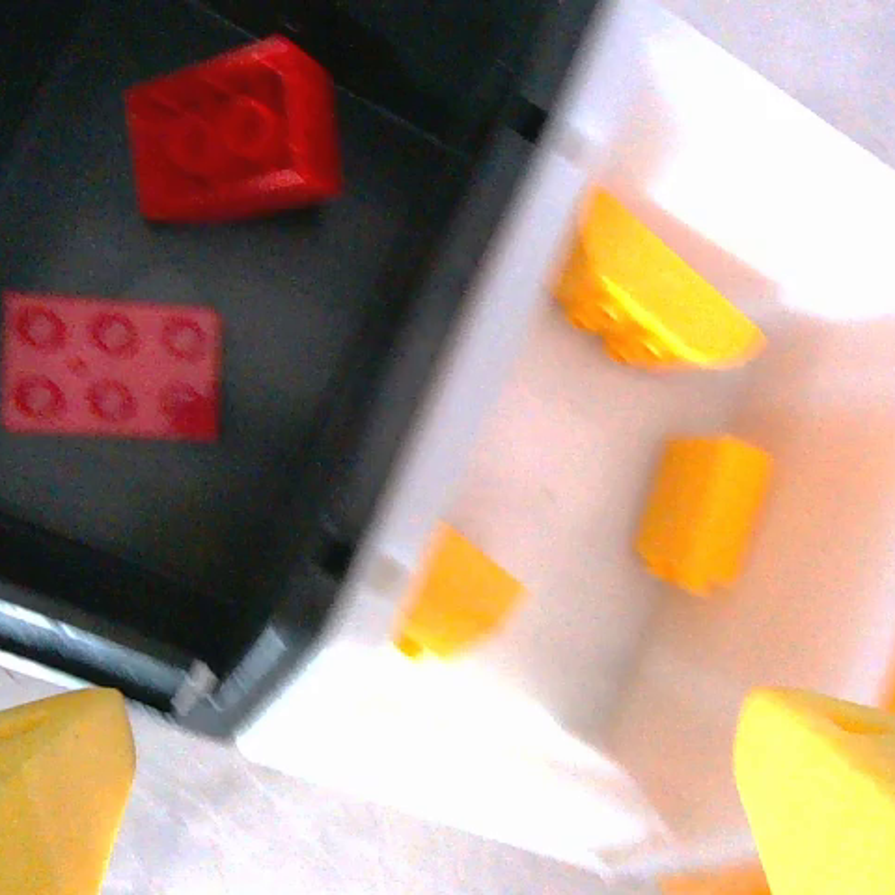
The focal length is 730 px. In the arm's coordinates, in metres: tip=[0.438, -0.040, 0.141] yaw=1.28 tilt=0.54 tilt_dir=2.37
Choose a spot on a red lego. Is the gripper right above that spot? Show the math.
Red lego: at (234, 135)
Where the gripper would land: (370, 648)
Gap right in the picture ≈ -0.025 m
Gap up in the picture ≈ 0.114 m
Picture right, in the arm's axes = (cos(yaw), sin(yaw)) = (cos(1.28), sin(1.28)) = (0.287, 0.958)
Picture up, in the arm's axes = (-sin(yaw), cos(yaw)) = (-0.958, 0.287)
Move = gap right × picture right + gap up × picture up = -0.025 × (0.287, 0.958) + 0.114 × (-0.958, 0.287) = (-0.116, 0.009) m
New position = tip + move = (0.438, -0.040) + (-0.116, 0.009) = (0.322, -0.031) m
Length of the move = √((-0.116)² + 0.009²) = 0.116 m
Lined up (within 0.02 m)? 0.116 ≥ 0.02, so no
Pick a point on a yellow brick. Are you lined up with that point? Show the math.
Yellow brick: at (705, 502)
Where the gripper would land: (370, 648)
Gap right in the picture ≈ 0.104 m
Gap up in the picture ≈ 0.023 m
Picture right, in the arm's axes = (cos(yaw), sin(yaw)) = (cos(1.28), sin(1.28)) = (0.287, 0.958)
Picture up, in the arm's axes = (-sin(yaw), cos(yaw)) = (-0.958, 0.287)
Move = gap right × picture right + gap up × picture up = 0.104 × (0.287, 0.958) + 0.023 × (-0.958, 0.287) = (0.008, 0.106) m
New position = tip + move = (0.438, -0.040) + (0.008, 0.106) = (0.446, 0.066) m
Length of the move = √(0.008² + 0.106²) = 0.106 m
Lined up (within 0.02 m)? 0.106 ≥ 0.02, so no
